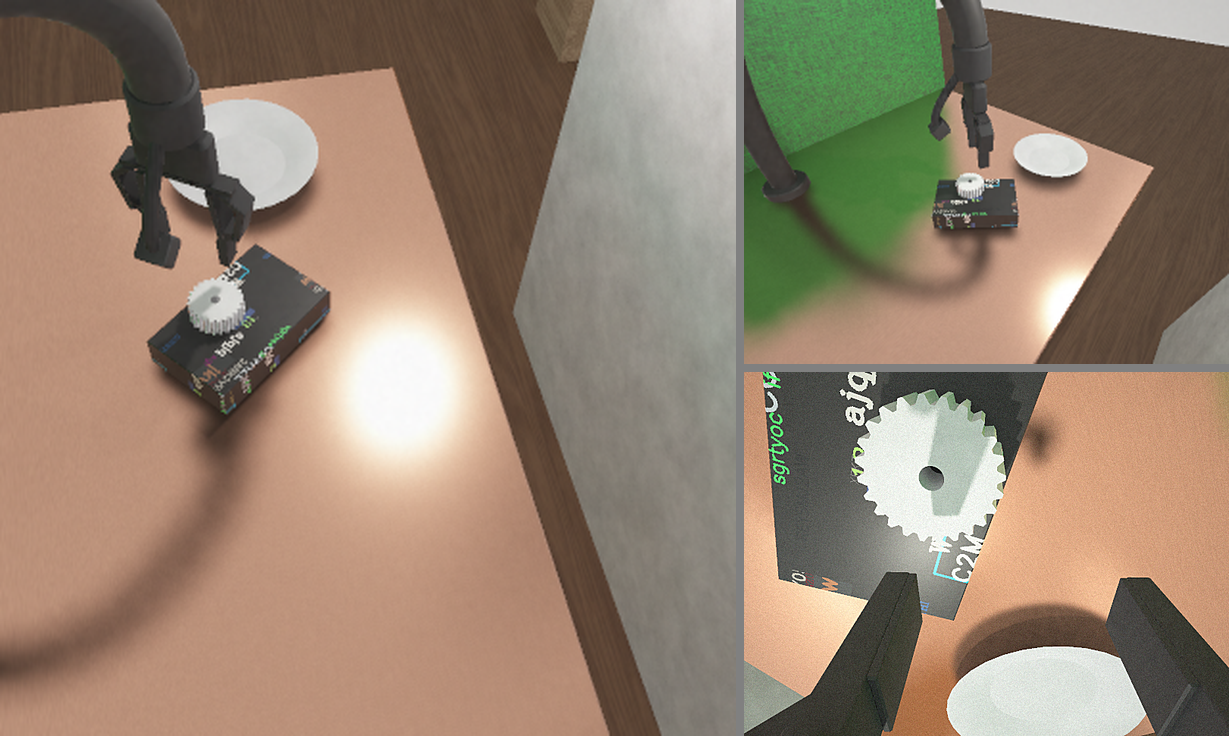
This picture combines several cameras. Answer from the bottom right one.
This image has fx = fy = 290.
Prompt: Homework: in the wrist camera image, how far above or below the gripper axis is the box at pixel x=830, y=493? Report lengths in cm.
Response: Up 1.6 centimeters.

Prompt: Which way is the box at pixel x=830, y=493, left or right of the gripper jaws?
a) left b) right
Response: a) left

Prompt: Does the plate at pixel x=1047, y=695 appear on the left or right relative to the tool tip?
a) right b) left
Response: a) right

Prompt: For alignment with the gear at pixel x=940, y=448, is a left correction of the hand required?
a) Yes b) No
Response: a) Yes

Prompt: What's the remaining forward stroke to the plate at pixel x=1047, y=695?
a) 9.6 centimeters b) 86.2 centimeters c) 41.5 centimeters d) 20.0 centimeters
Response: a) 9.6 centimeters

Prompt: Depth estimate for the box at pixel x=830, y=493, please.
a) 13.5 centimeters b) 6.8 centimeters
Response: a) 13.5 centimeters

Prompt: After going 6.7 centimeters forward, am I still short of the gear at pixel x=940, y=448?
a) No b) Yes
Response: a) No

